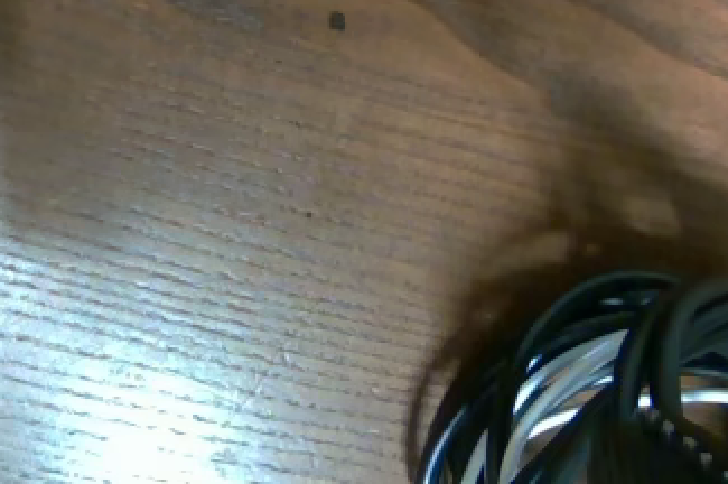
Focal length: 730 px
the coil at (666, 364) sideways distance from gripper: 7 cm right
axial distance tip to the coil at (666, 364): 4 cm
